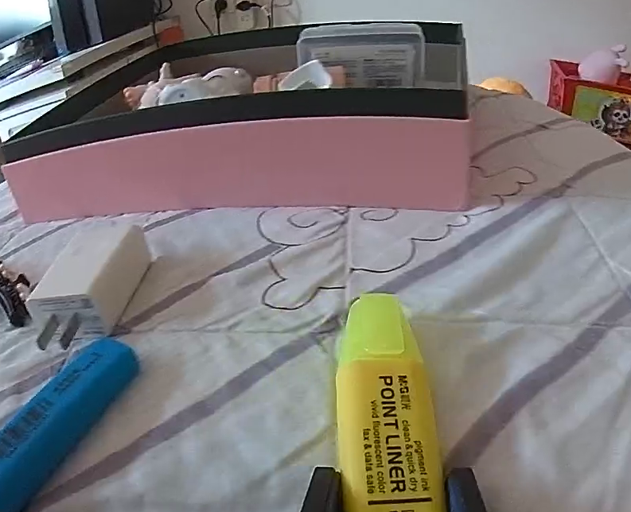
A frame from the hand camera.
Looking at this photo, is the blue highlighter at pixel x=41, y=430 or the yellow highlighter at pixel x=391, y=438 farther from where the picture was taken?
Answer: The blue highlighter, it's more distant.
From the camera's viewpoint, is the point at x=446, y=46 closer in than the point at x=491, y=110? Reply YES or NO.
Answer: NO
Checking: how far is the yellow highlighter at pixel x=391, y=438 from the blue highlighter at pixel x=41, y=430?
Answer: Around 108 mm.
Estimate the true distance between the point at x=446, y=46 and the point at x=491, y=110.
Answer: The distance is about 95 mm.
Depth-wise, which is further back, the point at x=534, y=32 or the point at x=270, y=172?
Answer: That would be the point at x=534, y=32.
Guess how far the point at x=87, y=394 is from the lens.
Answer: Maybe 144 mm.
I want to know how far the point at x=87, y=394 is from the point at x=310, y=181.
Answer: About 142 mm apart.
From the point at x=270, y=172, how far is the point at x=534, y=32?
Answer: Close to 1278 mm.
